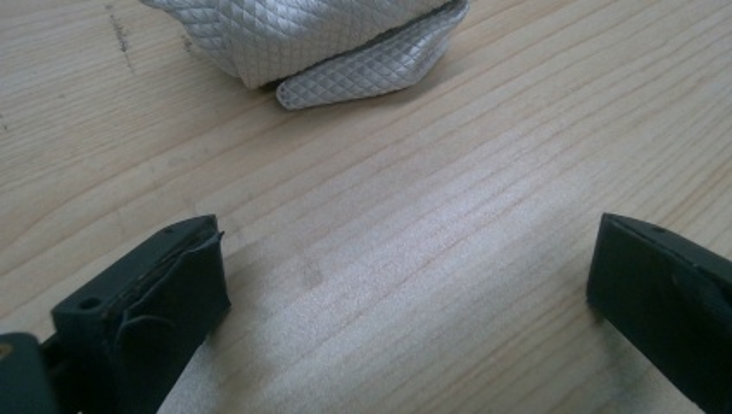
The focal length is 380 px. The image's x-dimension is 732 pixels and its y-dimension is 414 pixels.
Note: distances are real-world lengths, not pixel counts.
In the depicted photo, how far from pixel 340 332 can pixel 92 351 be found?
0.176 feet

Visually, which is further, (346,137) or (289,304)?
(346,137)

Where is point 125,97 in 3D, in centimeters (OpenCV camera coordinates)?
(-8.3, -3.8, 12.8)

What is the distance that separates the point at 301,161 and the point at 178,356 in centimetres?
6.5

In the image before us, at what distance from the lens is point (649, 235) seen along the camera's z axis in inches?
2.70

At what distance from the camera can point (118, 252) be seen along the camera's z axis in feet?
0.34

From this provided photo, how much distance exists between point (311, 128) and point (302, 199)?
2.6 centimetres

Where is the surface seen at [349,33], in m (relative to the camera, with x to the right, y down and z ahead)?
(-0.005, -0.050, 0.107)

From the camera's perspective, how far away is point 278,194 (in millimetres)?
112

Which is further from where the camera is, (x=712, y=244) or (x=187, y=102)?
(x=187, y=102)

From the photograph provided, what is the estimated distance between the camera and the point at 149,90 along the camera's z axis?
129 millimetres

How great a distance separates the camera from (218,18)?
95mm

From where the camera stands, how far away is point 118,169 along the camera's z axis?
4.55 inches

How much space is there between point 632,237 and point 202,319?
86mm

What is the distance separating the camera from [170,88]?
0.13m

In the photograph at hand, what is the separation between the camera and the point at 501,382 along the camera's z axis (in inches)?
3.52

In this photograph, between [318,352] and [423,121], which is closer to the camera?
[318,352]
